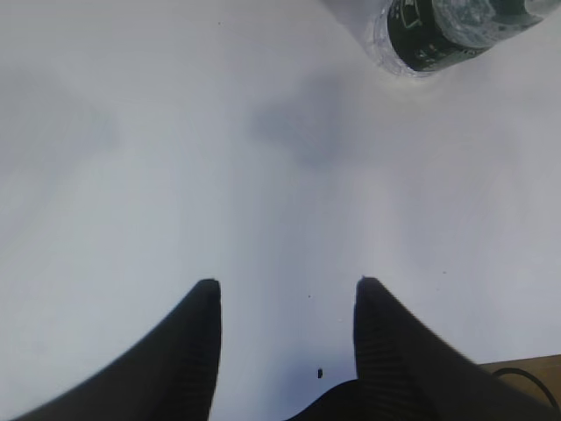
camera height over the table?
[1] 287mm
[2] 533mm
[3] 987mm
[1]
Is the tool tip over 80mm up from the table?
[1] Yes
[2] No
[1]
